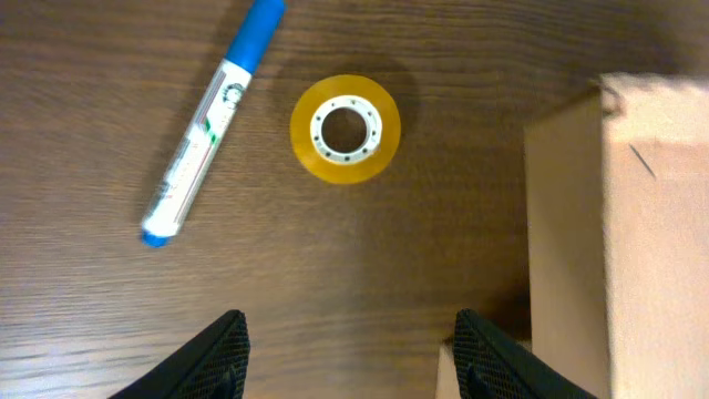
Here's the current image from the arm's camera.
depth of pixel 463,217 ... 21.9 centimeters.
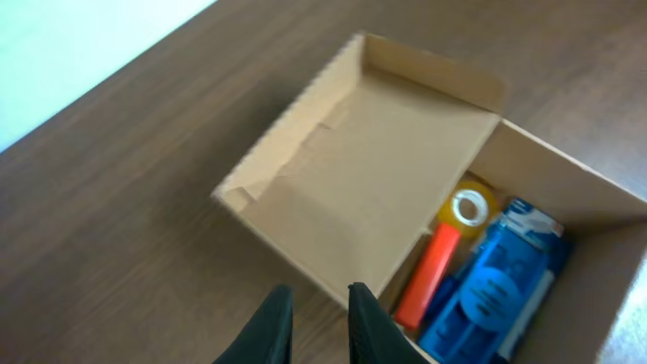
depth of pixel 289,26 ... 43.6 centimeters.
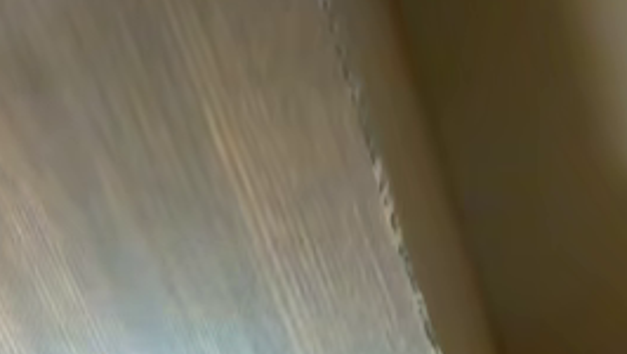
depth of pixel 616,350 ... 22.0 centimeters.
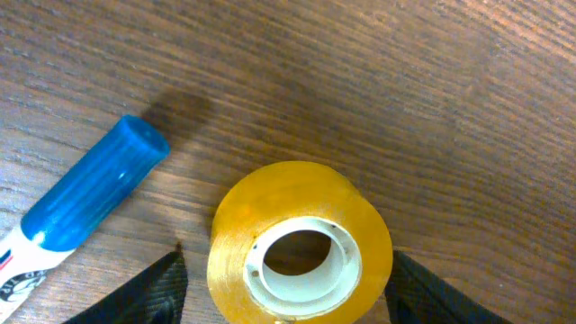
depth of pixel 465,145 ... 10.3 centimeters.
